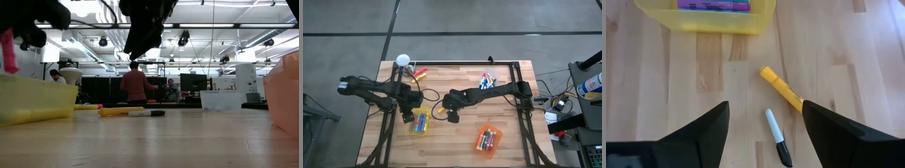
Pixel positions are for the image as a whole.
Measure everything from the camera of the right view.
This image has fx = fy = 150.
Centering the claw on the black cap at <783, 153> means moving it three centimetres right and eleven centimetres down.
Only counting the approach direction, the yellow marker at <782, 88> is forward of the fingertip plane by twelve centimetres.
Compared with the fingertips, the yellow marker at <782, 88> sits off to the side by three centimetres right.
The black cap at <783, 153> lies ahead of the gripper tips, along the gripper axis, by seven centimetres.
